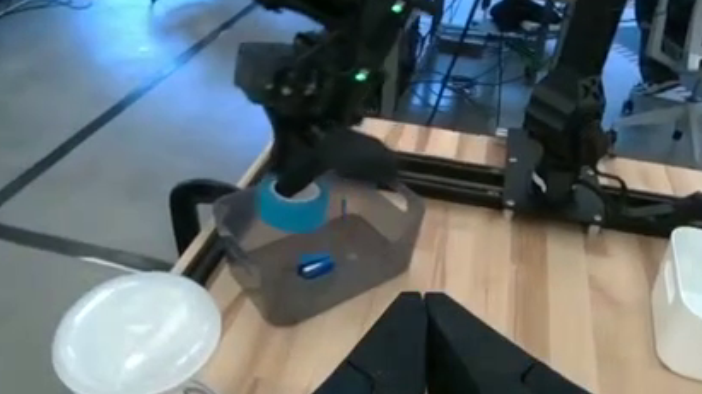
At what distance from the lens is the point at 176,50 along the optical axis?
3249mm

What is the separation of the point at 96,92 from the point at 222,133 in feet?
2.556

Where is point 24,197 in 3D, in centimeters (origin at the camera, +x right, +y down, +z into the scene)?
(-120.6, 0.1, 208.8)

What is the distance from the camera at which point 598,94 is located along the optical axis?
1.988 ft

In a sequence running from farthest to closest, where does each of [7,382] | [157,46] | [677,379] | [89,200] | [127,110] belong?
[157,46] → [127,110] → [89,200] → [7,382] → [677,379]

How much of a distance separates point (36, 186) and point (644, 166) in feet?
6.940

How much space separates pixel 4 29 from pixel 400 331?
4.043 meters

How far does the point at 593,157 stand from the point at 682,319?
222mm

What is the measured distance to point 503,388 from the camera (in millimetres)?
66

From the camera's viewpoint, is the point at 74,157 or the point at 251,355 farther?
the point at 74,157

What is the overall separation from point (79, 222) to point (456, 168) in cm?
164.4

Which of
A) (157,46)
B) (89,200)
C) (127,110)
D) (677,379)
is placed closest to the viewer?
(677,379)

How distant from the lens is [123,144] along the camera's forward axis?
240.5cm

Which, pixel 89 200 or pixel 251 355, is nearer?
pixel 251 355

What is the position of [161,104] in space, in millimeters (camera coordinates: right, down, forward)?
(-905, -440, 2702)

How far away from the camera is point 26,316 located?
1627 millimetres

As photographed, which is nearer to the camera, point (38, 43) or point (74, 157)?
point (74, 157)

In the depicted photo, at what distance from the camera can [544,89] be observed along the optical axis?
62.9 cm

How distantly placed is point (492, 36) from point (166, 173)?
196.9 cm

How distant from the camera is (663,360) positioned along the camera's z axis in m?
0.511

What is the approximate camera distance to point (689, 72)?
77.59 inches

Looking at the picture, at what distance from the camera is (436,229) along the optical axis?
2.214ft

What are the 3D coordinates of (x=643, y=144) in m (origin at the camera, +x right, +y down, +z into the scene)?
(1.351, -0.245, 2.501)
